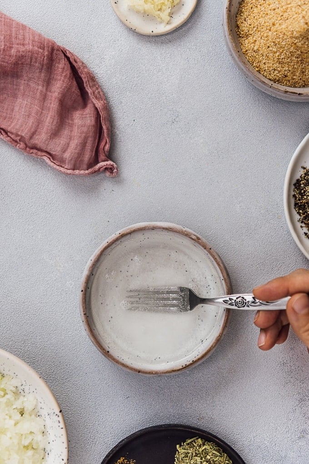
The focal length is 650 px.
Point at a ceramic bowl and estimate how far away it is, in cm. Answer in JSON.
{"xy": [153, 270], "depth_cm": 62.2}
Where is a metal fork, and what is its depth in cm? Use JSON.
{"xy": [192, 300], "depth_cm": 59.9}
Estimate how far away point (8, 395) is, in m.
0.606
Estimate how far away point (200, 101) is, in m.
0.630
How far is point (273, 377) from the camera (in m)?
0.633
